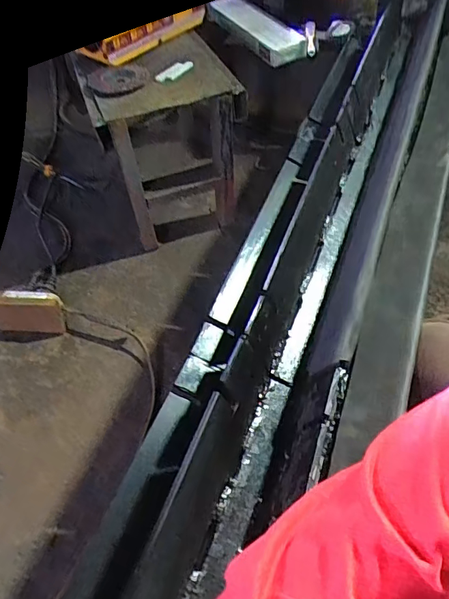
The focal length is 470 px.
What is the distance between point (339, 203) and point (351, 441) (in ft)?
0.974

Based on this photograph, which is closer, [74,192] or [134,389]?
[134,389]

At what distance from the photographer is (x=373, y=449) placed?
0.250m

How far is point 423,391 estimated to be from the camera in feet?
1.385

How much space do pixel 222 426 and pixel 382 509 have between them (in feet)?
0.592

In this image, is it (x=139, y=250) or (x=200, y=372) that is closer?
(x=200, y=372)

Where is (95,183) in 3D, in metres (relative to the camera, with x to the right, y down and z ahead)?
(-0.284, -0.255, 1.021)

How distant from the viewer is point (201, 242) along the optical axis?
3.046ft

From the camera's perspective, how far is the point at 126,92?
0.727 m

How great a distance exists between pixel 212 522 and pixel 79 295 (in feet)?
1.955

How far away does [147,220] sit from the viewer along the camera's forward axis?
0.872 m

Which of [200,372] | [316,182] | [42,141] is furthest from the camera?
[42,141]

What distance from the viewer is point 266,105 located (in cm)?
108.7

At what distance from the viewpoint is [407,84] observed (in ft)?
2.535

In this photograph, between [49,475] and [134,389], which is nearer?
[49,475]

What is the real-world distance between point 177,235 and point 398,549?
77.7cm

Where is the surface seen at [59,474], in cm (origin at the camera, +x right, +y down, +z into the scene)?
(-23.7, 25.1, 66.8)

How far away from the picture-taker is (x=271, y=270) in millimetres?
443

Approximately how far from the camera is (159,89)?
0.738m

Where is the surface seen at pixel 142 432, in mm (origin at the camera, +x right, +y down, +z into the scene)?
(-121, 198, 689)

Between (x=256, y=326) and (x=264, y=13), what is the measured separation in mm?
834

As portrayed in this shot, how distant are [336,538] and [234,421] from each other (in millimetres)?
172

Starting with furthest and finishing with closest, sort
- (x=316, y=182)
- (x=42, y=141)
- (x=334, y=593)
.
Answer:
(x=42, y=141), (x=316, y=182), (x=334, y=593)
